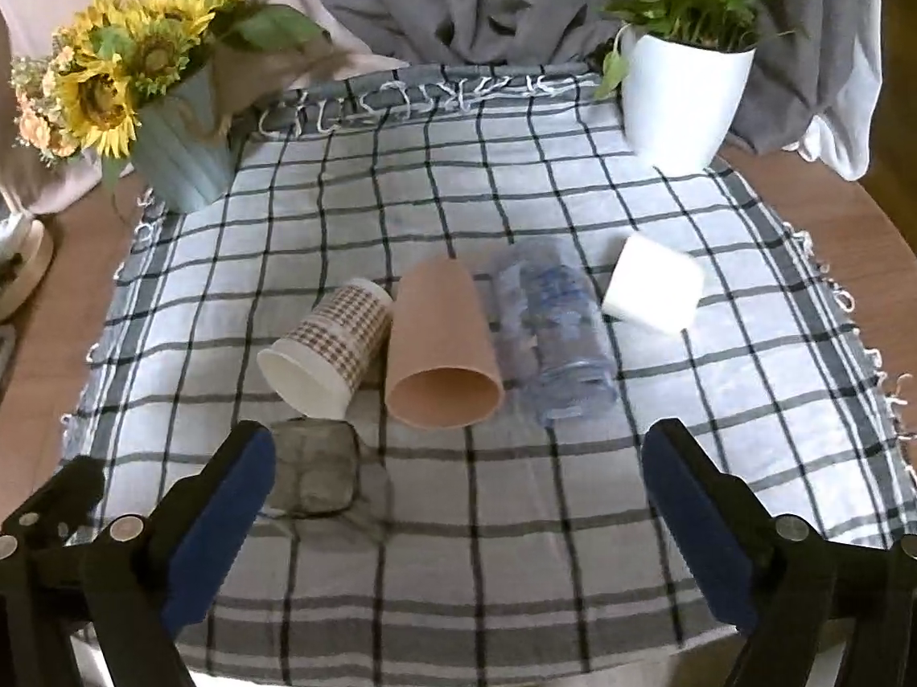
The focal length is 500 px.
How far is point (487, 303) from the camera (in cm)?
37.9
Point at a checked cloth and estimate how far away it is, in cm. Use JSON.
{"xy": [532, 186], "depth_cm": 49.0}
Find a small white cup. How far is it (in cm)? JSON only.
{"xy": [654, 284], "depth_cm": 32.9}
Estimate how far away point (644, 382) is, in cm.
34.0
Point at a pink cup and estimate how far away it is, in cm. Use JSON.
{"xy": [443, 355], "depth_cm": 28.9}
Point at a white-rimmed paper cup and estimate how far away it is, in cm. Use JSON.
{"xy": [331, 357], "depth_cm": 31.0}
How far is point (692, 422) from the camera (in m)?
0.32
